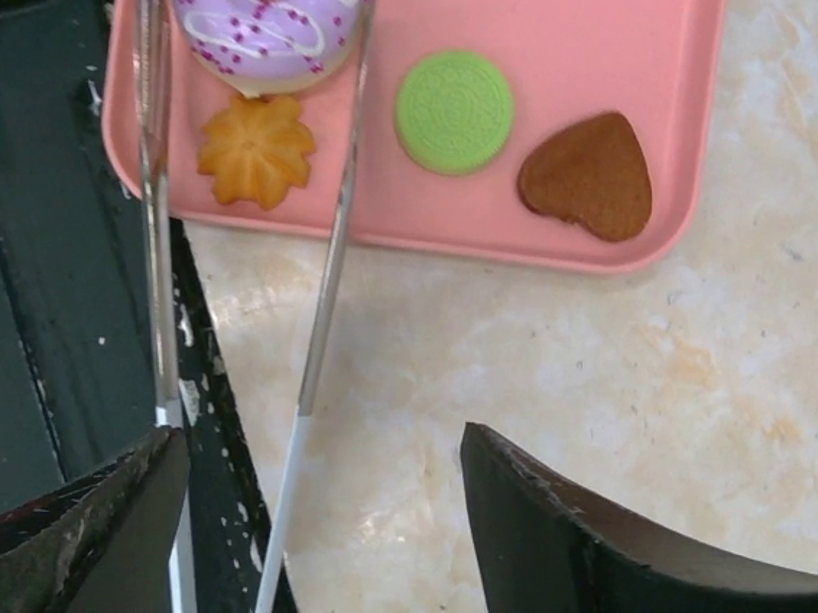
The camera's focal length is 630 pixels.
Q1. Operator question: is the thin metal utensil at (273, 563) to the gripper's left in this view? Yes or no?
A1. yes

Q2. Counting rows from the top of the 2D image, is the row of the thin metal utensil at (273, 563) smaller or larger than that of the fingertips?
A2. larger

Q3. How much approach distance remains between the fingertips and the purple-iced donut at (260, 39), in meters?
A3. 0.13 m

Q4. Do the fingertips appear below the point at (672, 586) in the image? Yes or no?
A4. no

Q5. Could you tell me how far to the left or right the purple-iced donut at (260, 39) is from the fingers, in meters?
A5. left: 0.02 m

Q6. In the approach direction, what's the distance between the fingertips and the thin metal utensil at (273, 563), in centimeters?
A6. 1 cm

